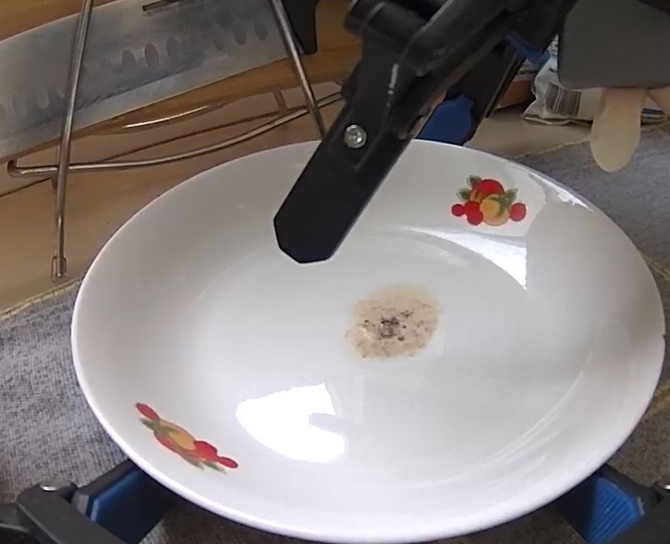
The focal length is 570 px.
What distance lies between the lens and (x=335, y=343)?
17.2cm

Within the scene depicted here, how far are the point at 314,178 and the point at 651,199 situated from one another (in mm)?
213

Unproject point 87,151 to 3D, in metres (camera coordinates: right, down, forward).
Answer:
(-0.133, -0.066, 0.283)

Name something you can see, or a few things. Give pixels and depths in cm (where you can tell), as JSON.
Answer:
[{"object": "wire rack", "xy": [79, 40]}, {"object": "plate", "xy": [371, 381], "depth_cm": 16.0}]

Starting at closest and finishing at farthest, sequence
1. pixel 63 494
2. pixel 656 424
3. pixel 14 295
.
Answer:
pixel 63 494 < pixel 656 424 < pixel 14 295

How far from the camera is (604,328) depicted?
14.7cm

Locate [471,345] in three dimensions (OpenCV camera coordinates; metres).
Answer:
(0.041, 0.022, 0.166)

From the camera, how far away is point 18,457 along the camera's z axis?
0.154 meters

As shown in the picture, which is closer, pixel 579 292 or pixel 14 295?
pixel 579 292

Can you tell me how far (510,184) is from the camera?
0.202 meters

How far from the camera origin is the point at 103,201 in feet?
0.910

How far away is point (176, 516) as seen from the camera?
0.137 metres

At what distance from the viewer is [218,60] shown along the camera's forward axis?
232mm

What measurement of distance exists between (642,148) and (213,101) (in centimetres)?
25.6

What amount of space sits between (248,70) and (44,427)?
16.9 centimetres

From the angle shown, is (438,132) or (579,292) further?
(438,132)

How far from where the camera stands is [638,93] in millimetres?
157

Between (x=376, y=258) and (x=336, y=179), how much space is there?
6.7 cm
